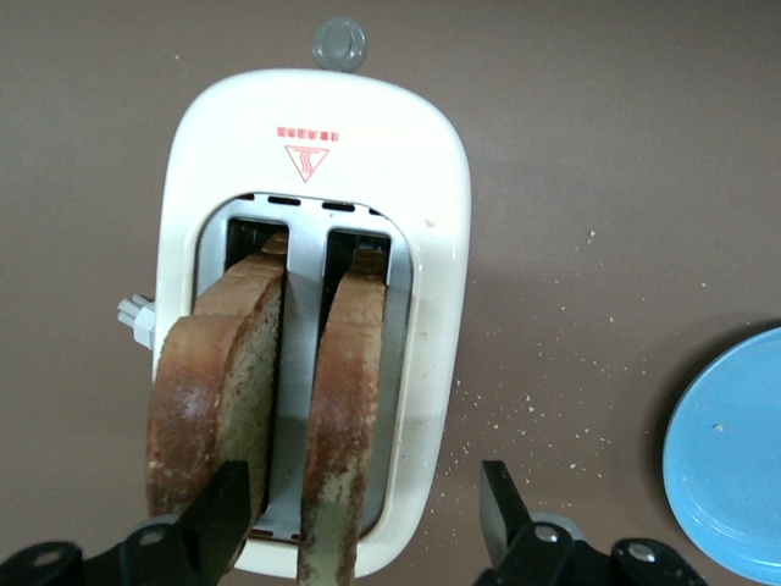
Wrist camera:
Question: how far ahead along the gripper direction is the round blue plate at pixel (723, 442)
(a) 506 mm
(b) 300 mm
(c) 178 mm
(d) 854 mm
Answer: c

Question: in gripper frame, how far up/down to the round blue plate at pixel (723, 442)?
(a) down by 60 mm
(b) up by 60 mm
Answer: a

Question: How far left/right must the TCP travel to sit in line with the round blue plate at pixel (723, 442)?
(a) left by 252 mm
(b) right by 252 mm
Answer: b

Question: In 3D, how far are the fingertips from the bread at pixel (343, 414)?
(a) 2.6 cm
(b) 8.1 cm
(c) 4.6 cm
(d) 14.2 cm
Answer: c

